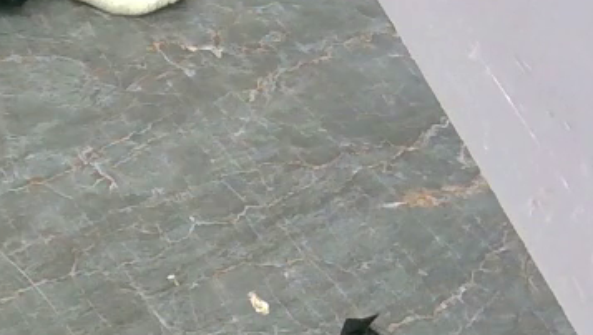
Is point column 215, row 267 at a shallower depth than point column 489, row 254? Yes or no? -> yes
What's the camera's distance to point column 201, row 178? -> 306 millimetres
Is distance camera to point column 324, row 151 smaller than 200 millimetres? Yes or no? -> no
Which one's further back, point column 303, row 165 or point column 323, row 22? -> point column 323, row 22
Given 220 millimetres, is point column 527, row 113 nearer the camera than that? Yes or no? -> no
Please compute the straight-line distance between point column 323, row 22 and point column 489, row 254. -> 164 millimetres
